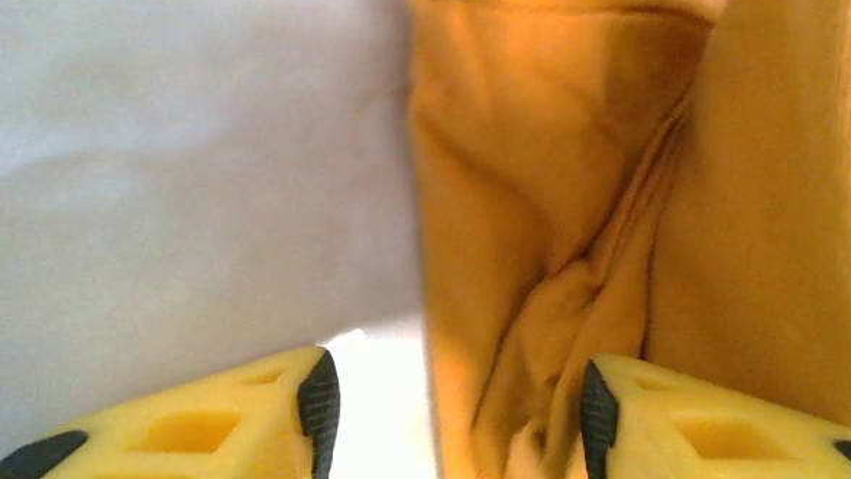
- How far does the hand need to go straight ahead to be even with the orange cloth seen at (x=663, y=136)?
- 0.029 m
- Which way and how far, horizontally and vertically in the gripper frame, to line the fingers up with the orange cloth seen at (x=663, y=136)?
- right by 0.038 m, then up by 0.031 m
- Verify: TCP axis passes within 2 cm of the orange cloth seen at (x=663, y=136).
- no
